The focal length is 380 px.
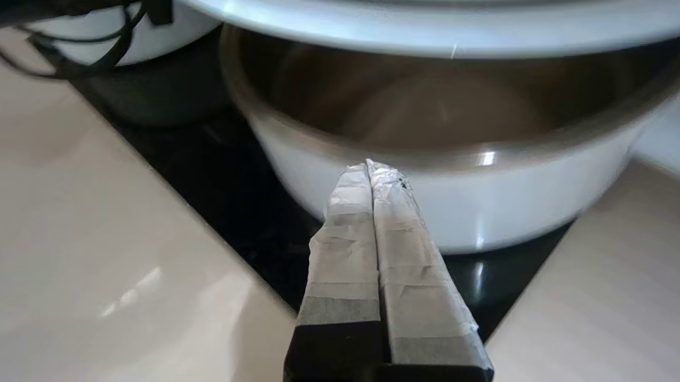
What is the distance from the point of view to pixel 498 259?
10.58 inches

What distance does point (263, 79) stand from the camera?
31.5 cm

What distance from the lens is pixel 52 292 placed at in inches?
12.38

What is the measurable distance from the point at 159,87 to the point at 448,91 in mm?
344

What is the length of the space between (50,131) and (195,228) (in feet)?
0.919

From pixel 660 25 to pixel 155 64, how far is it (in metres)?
0.523

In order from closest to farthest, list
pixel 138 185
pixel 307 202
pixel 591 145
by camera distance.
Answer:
pixel 591 145 < pixel 307 202 < pixel 138 185

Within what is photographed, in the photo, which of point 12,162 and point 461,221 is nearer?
point 461,221

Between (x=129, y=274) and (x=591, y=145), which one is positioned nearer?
(x=591, y=145)

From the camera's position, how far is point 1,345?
0.295 m

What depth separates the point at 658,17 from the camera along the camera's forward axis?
13.8cm

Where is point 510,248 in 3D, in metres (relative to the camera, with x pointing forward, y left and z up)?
(0.272, -0.123, -0.041)

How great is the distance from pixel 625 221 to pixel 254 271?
0.276m

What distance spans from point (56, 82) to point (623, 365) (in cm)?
68.5

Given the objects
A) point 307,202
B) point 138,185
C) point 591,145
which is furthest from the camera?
point 138,185

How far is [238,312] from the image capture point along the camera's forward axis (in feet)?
0.904

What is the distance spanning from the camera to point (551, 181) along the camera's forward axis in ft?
0.689

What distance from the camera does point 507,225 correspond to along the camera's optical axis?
24.5 centimetres

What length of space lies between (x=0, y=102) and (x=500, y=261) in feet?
2.179

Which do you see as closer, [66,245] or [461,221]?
[461,221]

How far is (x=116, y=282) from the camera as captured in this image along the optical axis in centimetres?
30.8

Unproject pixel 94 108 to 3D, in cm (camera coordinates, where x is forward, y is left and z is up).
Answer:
(46.3, 30.3, 10.3)

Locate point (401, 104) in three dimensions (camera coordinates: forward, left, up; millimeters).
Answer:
(363, -59, 83)
